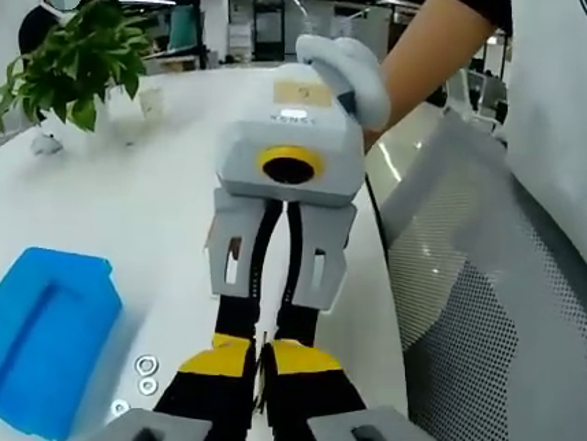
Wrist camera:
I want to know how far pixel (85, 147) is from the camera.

Maybe 54.3 cm.

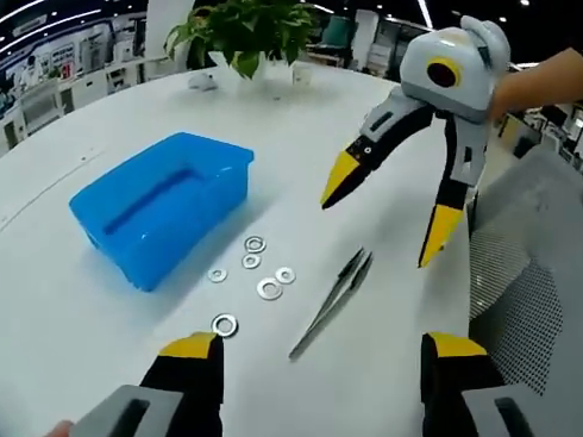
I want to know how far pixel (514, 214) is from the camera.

Maybe 24.1 cm.

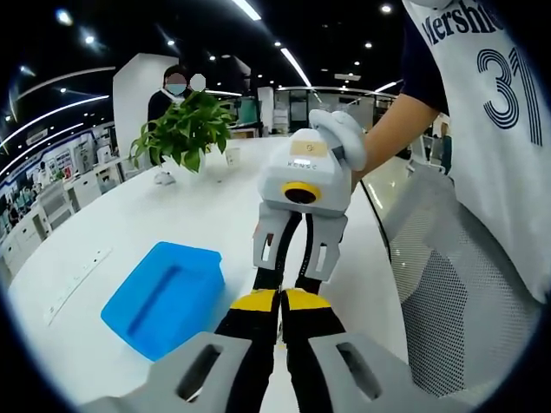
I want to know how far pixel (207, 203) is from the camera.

Maybe 48.8 cm.

